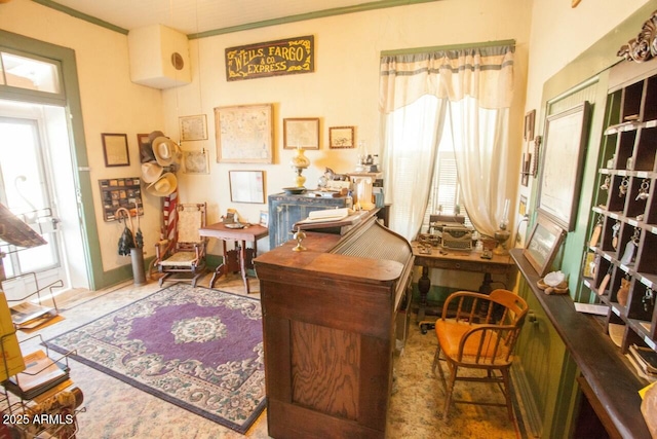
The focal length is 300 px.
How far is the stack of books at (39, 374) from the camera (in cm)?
145.3
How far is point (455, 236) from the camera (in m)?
3.045
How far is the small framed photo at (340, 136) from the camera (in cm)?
357.6
